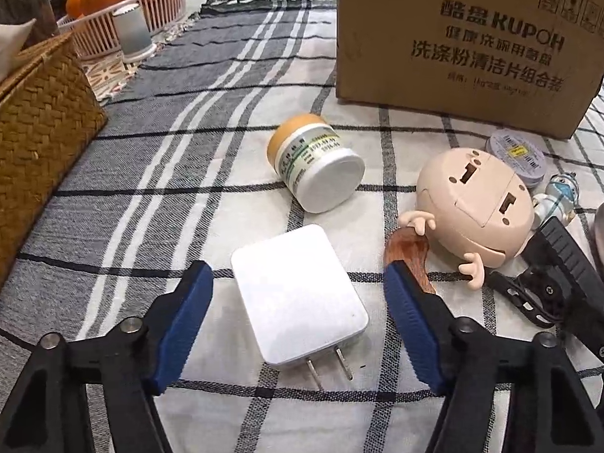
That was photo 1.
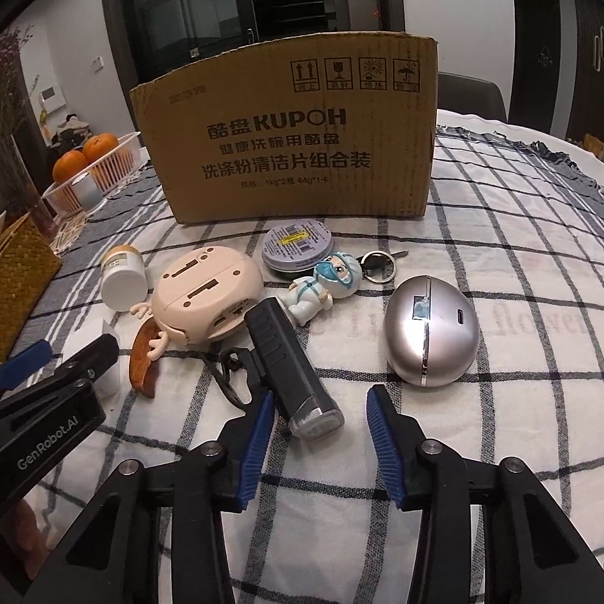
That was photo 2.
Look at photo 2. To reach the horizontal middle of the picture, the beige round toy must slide right.
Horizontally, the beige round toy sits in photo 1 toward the right.
